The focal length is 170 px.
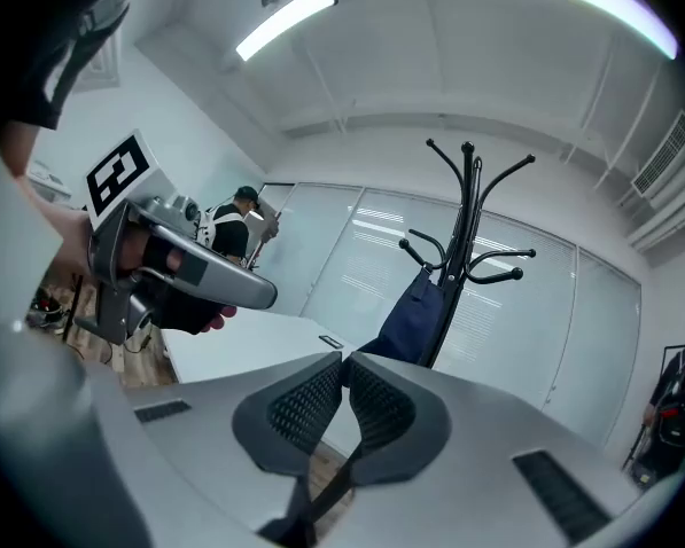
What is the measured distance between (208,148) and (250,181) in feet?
2.674

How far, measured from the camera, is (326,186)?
1912 millimetres

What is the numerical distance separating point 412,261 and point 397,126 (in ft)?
6.007

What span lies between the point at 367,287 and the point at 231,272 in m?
1.318

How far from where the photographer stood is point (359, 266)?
4.817ft

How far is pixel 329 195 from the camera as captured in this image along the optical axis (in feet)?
6.051

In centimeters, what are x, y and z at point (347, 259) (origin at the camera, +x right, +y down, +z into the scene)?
(4.0, -12.8, 153.7)

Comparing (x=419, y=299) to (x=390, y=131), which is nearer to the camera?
(x=419, y=299)

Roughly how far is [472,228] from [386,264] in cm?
107.6

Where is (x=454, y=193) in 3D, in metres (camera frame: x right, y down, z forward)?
(0.969, -0.704, 1.262)

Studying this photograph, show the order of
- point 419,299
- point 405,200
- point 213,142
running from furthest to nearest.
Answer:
1. point 213,142
2. point 405,200
3. point 419,299

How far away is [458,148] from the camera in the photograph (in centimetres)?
133.4

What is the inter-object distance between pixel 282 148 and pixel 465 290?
132.71 inches

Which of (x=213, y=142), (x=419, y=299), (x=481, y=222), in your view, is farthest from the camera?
(x=213, y=142)

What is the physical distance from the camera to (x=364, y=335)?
1.298m

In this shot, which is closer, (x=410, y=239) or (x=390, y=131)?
(x=410, y=239)

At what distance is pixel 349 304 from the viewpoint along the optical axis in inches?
55.78

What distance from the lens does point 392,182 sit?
1.557 metres

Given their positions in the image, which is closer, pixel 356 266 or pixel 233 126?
pixel 356 266

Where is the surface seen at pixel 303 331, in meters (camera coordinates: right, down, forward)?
(-0.241, 0.357, 1.031)

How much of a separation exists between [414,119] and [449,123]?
15.98 inches

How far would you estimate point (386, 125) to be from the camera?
1.801m

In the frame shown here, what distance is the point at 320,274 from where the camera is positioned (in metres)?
1.615
